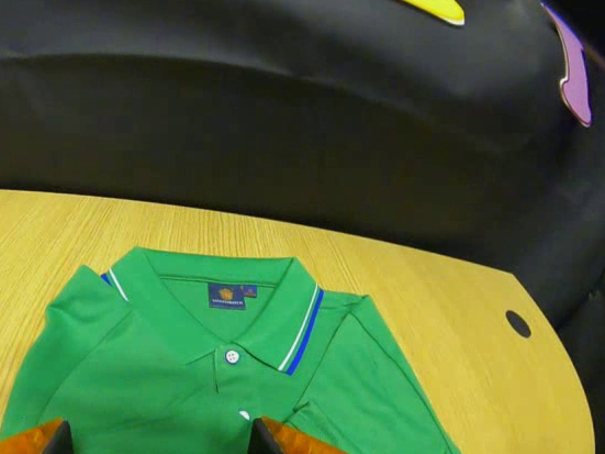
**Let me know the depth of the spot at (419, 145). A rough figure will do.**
39 cm

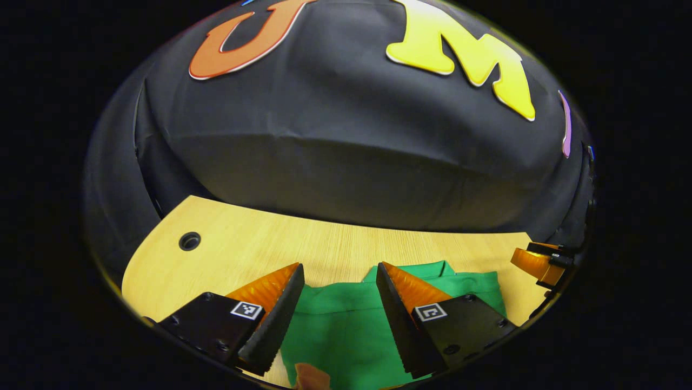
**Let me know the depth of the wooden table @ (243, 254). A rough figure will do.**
24 cm

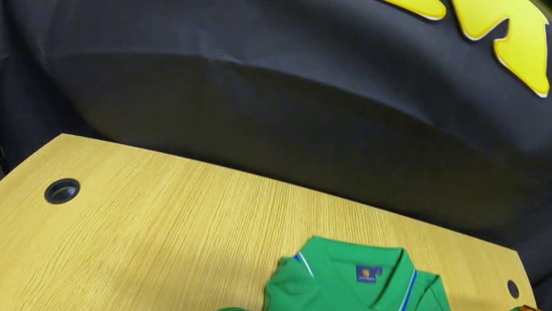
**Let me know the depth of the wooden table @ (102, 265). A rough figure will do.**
19 cm

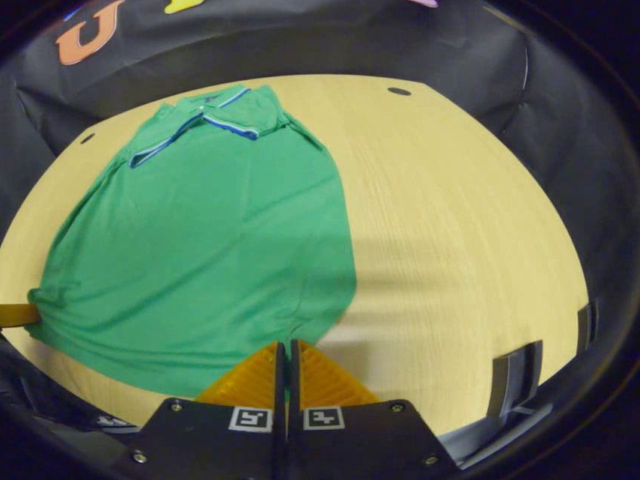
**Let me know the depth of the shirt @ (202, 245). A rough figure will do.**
19 cm

